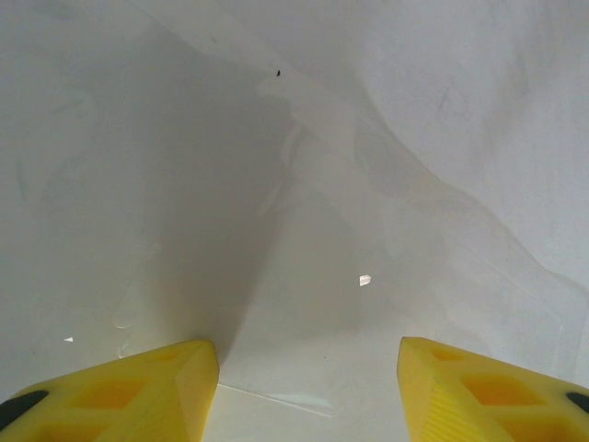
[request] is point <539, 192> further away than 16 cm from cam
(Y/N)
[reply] N.
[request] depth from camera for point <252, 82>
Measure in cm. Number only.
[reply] 7.7
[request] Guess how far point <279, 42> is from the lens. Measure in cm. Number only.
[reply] 7.6
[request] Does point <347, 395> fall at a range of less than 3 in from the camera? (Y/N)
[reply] N.
